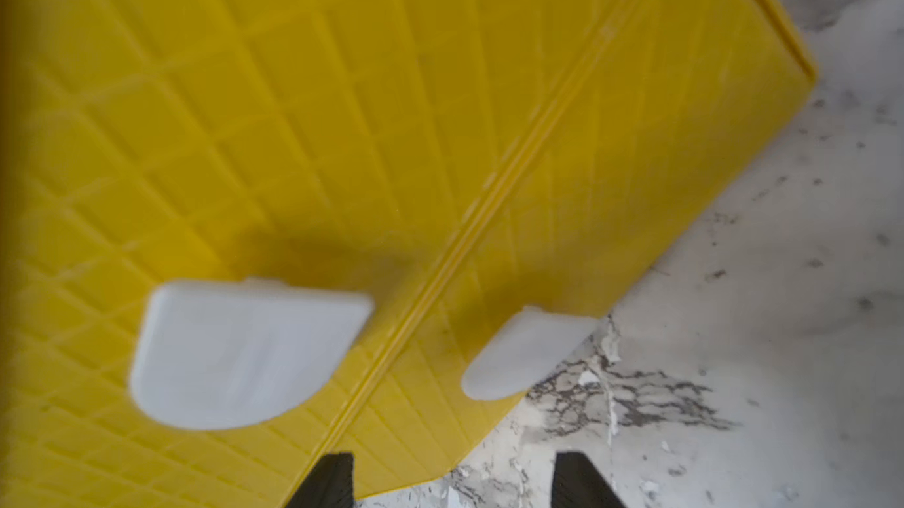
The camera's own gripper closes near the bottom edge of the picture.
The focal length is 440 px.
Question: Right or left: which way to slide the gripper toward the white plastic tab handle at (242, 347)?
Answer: left

